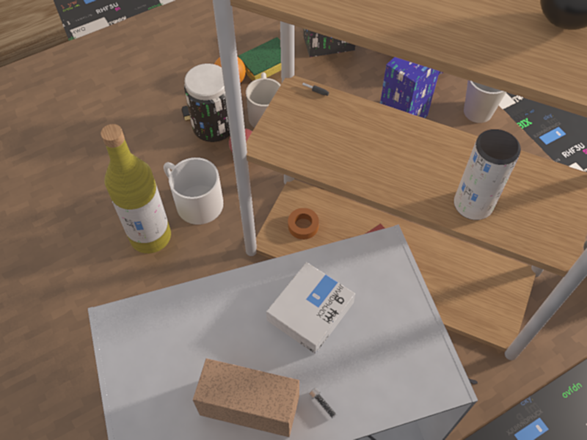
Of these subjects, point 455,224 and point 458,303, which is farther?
point 458,303

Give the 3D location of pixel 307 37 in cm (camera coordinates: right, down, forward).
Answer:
(2.9, -39.5, 143.3)

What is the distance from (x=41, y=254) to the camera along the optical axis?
1.198 metres

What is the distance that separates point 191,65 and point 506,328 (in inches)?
33.08

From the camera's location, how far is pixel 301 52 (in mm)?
1456

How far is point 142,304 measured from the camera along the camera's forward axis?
832 millimetres

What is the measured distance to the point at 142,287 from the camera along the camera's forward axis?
3.820ft

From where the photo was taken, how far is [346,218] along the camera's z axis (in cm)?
122.0

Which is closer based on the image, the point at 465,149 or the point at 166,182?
the point at 465,149

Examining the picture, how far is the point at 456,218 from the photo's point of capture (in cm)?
89.0

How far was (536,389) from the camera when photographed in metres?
1.070

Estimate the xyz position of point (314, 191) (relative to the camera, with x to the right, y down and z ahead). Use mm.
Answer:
(39, -53, 1250)

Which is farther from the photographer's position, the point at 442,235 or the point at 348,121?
the point at 442,235

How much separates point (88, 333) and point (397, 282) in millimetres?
562

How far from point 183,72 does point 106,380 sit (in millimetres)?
817

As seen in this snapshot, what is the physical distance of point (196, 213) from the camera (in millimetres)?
1198

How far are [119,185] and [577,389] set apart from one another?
146.6 centimetres
